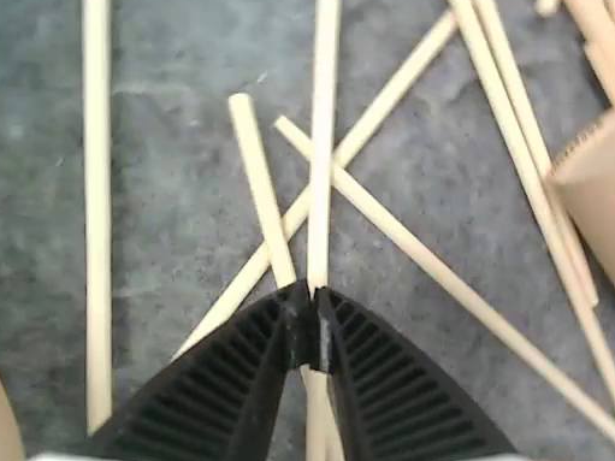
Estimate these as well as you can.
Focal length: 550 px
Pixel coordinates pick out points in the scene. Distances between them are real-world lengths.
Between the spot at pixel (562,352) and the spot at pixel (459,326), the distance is 4.4cm.
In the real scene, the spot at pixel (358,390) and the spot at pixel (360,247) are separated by 7.6cm, point to point.
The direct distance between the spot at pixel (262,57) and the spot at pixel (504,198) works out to 9.3cm.
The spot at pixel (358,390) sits 9.8cm from the camera.
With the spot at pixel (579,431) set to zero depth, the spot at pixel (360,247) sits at -3.0cm.
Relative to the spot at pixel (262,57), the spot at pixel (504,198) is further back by 2.6cm.
